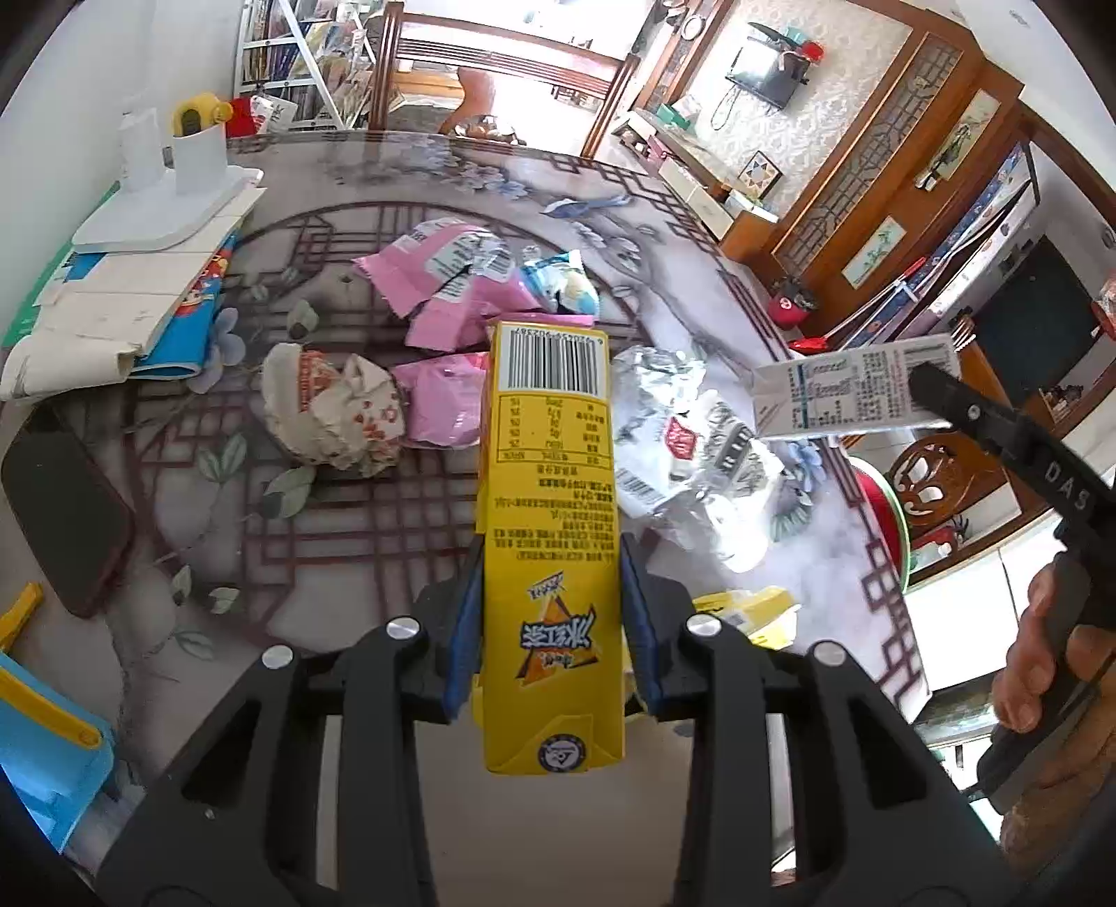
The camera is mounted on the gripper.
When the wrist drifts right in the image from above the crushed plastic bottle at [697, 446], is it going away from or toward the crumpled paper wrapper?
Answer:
away from
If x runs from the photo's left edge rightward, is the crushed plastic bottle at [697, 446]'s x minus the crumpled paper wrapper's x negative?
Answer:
no
